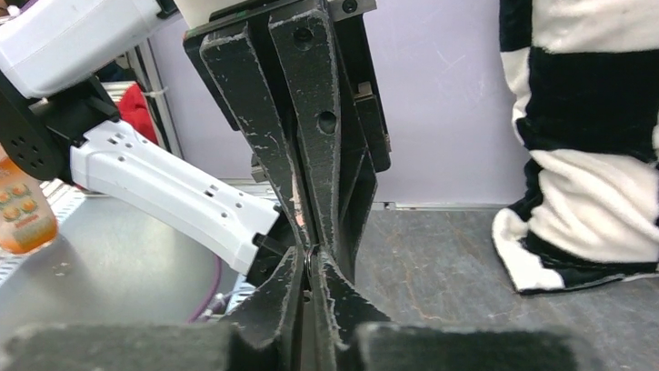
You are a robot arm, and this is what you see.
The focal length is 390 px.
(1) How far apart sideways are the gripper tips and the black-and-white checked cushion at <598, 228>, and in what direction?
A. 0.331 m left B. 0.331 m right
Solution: B
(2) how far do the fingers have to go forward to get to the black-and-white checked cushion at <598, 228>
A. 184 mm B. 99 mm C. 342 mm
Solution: A
